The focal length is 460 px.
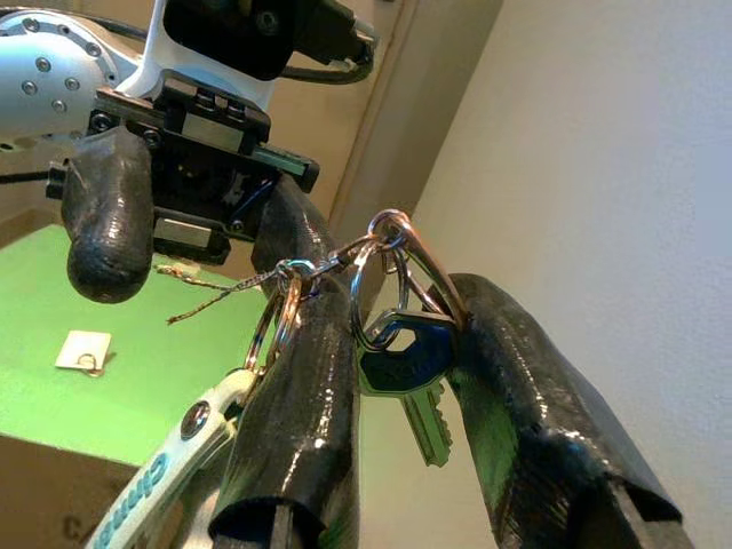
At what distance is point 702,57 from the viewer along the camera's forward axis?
0.860 ft

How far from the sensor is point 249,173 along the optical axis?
0.160 meters

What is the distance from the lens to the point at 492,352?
7.2cm

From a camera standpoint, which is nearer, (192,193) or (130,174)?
(130,174)

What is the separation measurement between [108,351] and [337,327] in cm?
69.0

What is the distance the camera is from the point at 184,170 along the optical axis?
15.2cm

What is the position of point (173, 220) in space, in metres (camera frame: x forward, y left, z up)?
(0.152, 0.064, 0.016)

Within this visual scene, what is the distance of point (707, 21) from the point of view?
0.892 ft

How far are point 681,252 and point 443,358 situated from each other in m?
0.201

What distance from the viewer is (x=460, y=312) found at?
8.3cm

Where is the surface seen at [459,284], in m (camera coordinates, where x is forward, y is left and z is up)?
(0.089, -0.018, -0.003)

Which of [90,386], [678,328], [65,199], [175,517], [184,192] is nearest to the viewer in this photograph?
[175,517]

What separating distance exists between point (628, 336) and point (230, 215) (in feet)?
0.682

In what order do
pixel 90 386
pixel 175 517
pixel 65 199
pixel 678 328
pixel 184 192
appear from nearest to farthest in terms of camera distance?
pixel 175 517, pixel 65 199, pixel 184 192, pixel 678 328, pixel 90 386

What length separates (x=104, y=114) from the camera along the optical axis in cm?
13.8

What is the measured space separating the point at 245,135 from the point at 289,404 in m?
0.113

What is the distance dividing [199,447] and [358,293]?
40mm

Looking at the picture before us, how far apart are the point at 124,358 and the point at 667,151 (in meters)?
0.675

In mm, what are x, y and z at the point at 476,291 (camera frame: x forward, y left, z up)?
(85, -20, -4)

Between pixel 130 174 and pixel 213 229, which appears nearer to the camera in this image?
pixel 130 174

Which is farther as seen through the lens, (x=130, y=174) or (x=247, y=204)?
(x=247, y=204)

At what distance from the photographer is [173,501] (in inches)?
3.35

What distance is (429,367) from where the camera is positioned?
8.9cm
